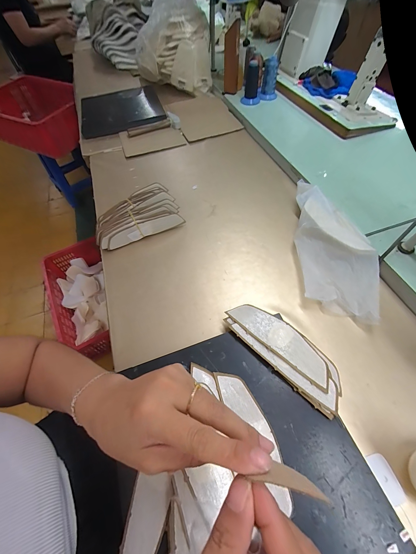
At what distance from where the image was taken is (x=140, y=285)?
48.8cm

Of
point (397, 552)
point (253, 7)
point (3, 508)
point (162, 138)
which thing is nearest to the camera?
point (3, 508)

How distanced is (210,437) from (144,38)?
1.29 m

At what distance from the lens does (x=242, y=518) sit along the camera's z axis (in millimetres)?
125

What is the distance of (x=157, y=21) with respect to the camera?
34.56 inches

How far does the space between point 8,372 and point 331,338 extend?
45.9 cm

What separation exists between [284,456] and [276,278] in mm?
293

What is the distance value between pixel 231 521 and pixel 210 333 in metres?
0.30

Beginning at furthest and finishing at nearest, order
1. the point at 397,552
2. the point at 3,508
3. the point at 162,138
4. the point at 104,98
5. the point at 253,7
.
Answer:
the point at 253,7 → the point at 104,98 → the point at 162,138 → the point at 397,552 → the point at 3,508

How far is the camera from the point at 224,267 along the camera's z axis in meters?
0.50

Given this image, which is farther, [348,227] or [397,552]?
[348,227]

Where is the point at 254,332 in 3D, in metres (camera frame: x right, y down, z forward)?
(0.074, 0.091, 0.378)

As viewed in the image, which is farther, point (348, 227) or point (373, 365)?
point (348, 227)

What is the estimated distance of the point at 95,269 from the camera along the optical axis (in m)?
1.32

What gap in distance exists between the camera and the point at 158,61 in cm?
88.3

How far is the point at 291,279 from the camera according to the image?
471 millimetres

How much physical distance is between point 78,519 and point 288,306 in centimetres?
42.3

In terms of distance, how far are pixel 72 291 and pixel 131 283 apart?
95.6cm

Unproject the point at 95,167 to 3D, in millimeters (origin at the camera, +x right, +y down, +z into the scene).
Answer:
(-358, -348, 741)

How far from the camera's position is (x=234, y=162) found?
0.73m

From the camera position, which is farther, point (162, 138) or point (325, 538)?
point (162, 138)

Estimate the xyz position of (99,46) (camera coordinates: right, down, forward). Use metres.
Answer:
(-0.524, -1.117, 1.131)

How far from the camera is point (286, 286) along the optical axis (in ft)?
1.52
